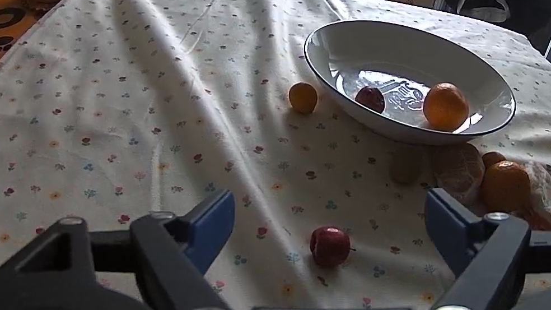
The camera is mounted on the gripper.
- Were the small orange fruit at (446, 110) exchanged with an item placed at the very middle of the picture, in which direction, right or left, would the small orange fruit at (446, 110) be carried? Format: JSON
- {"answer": "left"}
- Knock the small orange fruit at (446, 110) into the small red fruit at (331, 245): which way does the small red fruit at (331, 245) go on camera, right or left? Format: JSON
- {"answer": "left"}
